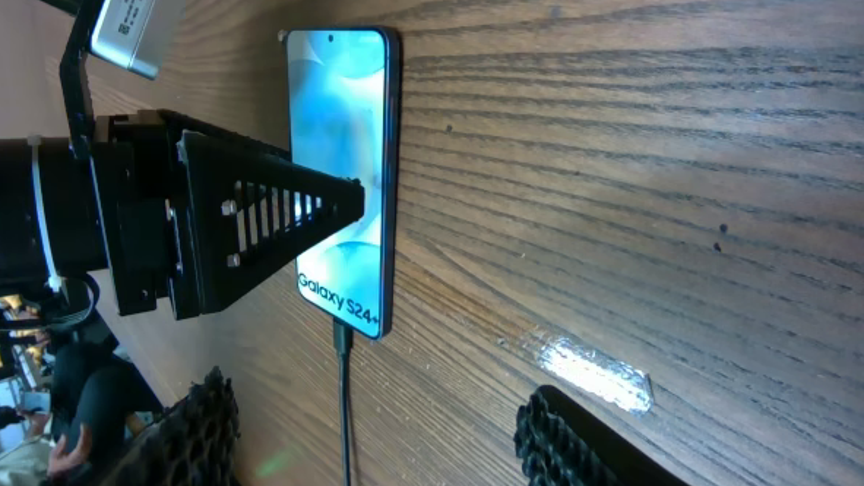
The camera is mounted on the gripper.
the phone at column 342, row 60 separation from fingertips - 6.8 in
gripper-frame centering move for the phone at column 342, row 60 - left: 1.0 in / up: 2.1 in
